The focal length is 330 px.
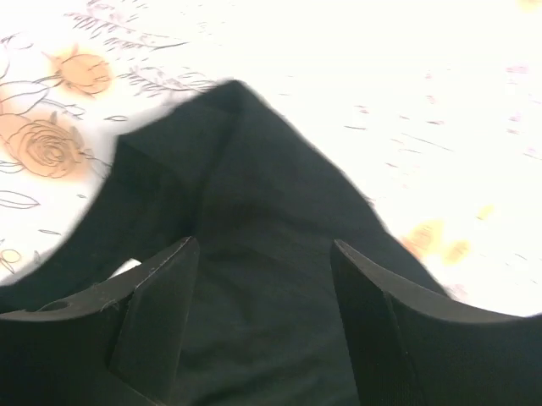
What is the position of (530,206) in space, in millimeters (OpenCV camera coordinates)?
(212, 1, 261)

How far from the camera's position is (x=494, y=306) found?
0.312m

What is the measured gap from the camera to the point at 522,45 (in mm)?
194

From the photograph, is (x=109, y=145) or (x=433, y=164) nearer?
(x=109, y=145)

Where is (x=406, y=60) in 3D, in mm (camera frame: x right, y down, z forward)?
(77, -79, 178)

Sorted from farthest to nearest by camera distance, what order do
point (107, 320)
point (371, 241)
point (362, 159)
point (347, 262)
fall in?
point (371, 241)
point (362, 159)
point (347, 262)
point (107, 320)

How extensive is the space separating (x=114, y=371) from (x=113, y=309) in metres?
0.014

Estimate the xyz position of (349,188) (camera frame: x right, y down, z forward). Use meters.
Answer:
(0.052, -0.011, 0.203)

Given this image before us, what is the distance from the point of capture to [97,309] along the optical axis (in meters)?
0.070

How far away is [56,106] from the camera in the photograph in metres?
0.144

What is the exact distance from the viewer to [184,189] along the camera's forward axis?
16.9 centimetres

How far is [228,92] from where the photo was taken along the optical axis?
161 mm

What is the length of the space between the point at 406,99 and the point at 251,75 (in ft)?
0.303

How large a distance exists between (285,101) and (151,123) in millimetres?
68

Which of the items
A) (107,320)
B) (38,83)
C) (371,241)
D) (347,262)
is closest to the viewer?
(107,320)

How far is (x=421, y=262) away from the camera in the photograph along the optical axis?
10.01 inches

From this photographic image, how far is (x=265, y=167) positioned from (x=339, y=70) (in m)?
0.063

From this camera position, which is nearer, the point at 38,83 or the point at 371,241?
the point at 38,83

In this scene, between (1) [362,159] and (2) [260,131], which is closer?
(2) [260,131]

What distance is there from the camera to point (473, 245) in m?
0.263

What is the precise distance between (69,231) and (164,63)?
0.098 metres

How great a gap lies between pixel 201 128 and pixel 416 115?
12.5cm

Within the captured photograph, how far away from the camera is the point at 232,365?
21.1cm
